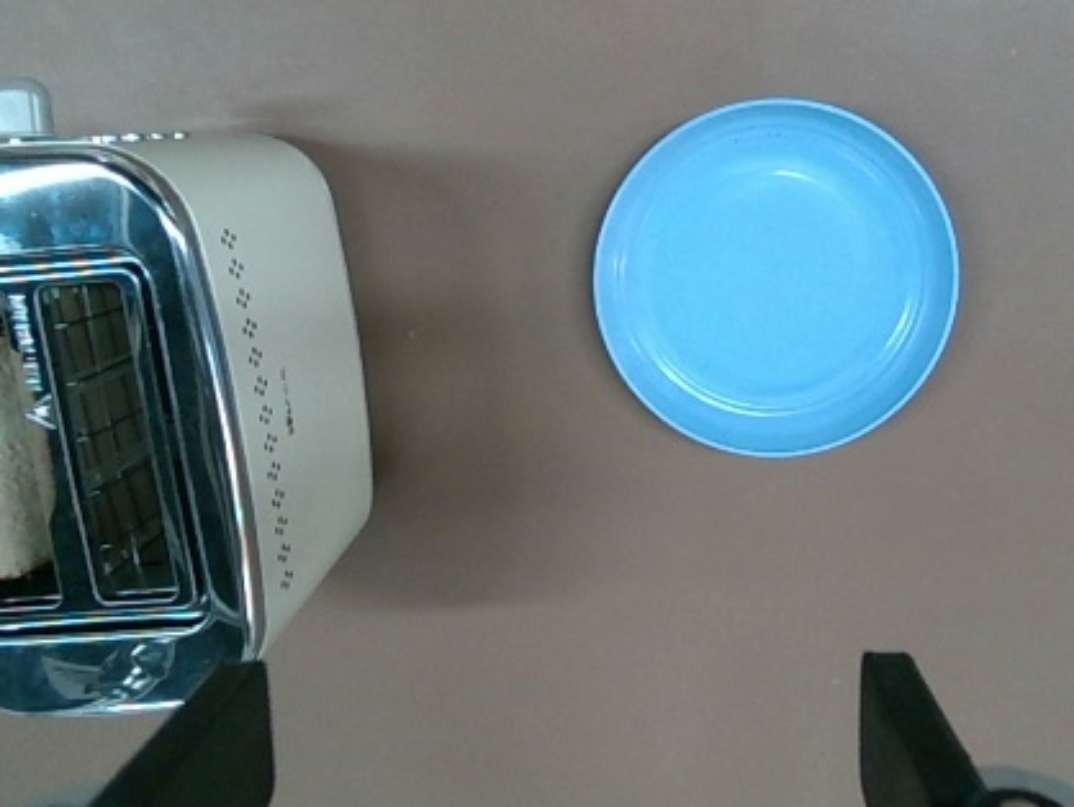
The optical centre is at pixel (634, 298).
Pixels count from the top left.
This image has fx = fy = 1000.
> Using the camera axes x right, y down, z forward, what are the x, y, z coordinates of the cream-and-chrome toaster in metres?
(-0.189, -0.010, 0.394)
